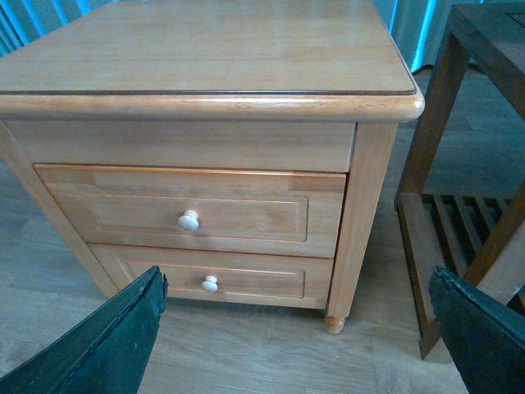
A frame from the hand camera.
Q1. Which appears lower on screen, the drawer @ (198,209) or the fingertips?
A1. the fingertips

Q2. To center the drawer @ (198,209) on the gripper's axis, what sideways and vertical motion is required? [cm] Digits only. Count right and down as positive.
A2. -9.0, 14.4

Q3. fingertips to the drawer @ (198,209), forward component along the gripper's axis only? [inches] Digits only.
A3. 10.7

